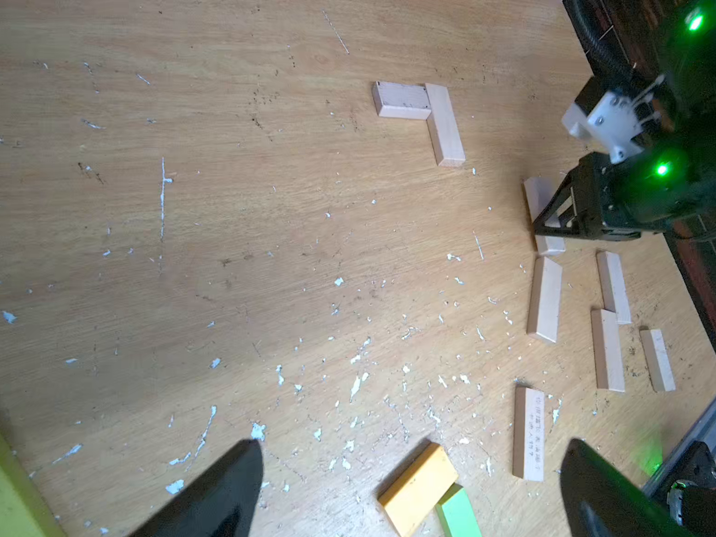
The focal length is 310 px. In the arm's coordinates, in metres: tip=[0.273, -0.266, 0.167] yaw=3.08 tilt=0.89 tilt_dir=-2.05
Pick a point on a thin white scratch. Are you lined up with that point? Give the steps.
Thin white scratch: at (162, 198)
Spot straight below the gripper: (310, 419)
Gap right in the image ≈ -0.116 m
Gap up in the image ≈ 0.140 m
Image right, in the arm's axes = (cos(yaw), sin(yaw)) = (cos(3.08), sin(3.08)) = (-0.998, 0.062)
Image up, in the arm's axes = (-sin(yaw), cos(yaw)) = (-0.062, -0.998)
Move = gap right · image right + gap up · image up = -0.116 · (-0.998, 0.062) + 0.140 · (-0.062, -0.998) = (0.107, -0.147) m
Target = tip + move = (0.273, -0.266) + (0.107, -0.147) = (0.380, -0.413) m
Distance to move = √(0.107² + (-0.147)²) = 0.182 m
Lined up (within 0.02 m)? 0.182 ≥ 0.02, so no
